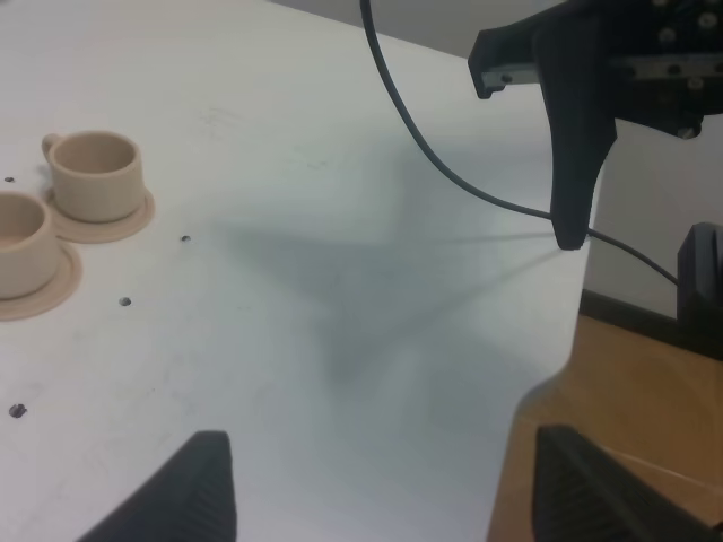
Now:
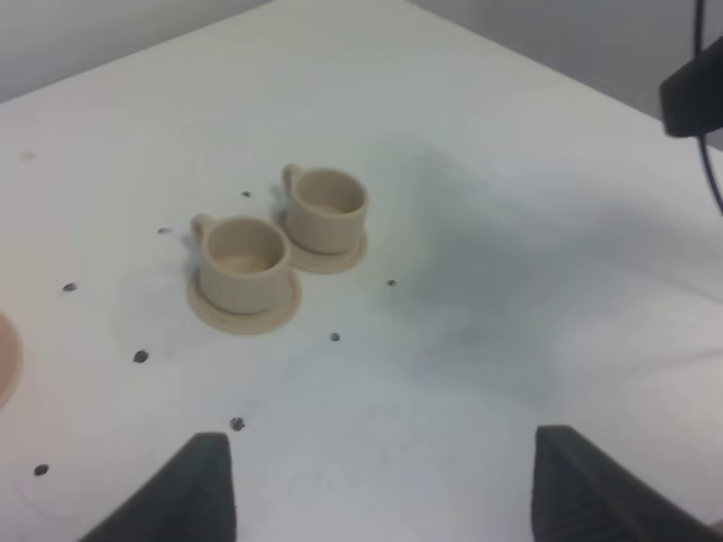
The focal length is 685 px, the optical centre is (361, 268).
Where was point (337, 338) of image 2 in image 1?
[127, 301]
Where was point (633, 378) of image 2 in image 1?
[441, 280]
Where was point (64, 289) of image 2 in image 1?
out of view
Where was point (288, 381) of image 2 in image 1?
[74, 356]
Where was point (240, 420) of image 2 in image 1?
[20, 406]
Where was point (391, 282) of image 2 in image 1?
[185, 238]
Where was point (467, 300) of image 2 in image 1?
[268, 241]
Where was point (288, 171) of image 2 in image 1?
[48, 142]
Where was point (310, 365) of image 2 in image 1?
[98, 335]
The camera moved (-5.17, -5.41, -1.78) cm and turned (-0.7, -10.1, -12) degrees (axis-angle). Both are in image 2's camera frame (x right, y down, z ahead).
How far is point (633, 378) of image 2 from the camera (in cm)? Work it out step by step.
In image 1: (441, 280)
Lens distortion: small
Without the rotation = (441, 280) rotated by (0.7, 10.1, 12) degrees = (563, 302)
Parallax in y = 302 - 378 = -76 px
Pixels from centre = 302 - 268 = 34 px
Depth = (focal length * move down - pixels from centre * move ahead) / parallax = (685 * (-5.41) - 34 * (-1.78)) / (-76) = (-3705.85 - (-60.52)) / (-76) = -3645.33 / (-76) = 48.0 cm
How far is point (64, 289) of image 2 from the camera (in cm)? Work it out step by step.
In image 1: out of view, so can't triangulate
Depth ≈ 46.4 cm
